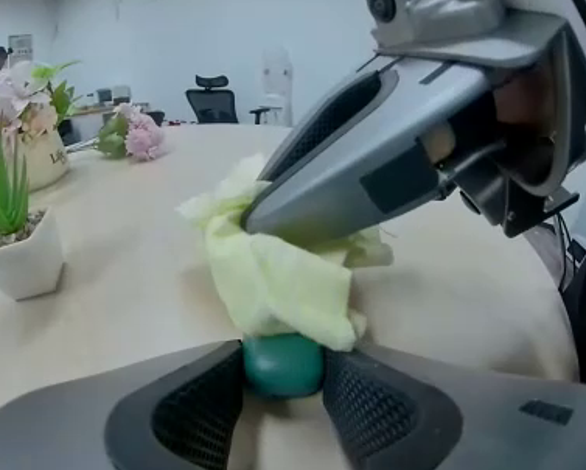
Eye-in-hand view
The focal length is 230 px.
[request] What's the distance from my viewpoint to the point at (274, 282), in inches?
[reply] Depth: 3.6 inches.
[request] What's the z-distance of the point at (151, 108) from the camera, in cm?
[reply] About 273.9 centimeters.
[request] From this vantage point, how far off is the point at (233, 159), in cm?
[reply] About 39.7 centimeters.
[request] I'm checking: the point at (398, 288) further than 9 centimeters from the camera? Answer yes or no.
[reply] Yes
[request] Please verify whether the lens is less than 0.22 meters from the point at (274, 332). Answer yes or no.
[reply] Yes
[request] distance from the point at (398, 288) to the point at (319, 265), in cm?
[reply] Around 9.6 centimeters, point to point.
